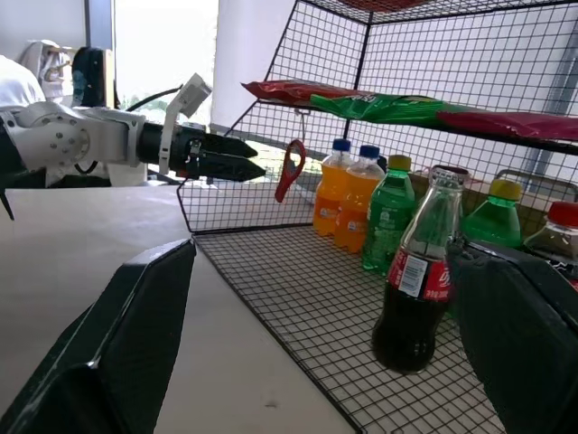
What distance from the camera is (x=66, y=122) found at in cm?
34.8

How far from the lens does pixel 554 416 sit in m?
0.061

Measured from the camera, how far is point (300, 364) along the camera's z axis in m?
0.321

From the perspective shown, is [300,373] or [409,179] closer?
[300,373]

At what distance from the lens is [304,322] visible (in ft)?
1.262

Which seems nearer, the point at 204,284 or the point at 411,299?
the point at 411,299

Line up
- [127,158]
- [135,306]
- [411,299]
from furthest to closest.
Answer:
[127,158]
[411,299]
[135,306]

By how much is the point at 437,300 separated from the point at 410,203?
190 millimetres

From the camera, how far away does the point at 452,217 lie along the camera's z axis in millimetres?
282

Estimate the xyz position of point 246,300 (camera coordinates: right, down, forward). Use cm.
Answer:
(-4.4, 9.5, 40.5)

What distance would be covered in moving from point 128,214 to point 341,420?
49.0 cm

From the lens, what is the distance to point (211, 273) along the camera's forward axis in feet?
1.489

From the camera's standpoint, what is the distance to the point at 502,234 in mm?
371

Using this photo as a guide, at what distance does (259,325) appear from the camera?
0.370m

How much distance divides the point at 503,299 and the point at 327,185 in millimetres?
511

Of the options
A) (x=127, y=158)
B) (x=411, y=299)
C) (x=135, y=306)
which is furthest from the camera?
(x=127, y=158)

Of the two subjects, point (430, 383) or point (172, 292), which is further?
point (430, 383)

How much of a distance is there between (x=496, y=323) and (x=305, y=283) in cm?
39.7

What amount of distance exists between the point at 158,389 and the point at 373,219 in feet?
1.422

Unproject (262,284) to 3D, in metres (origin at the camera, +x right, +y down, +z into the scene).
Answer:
(-0.028, 0.085, 0.448)

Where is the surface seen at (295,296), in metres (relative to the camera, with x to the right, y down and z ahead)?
(0.013, 0.096, 0.433)

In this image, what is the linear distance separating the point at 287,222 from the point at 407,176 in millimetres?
258

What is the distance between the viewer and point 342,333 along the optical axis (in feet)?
1.228
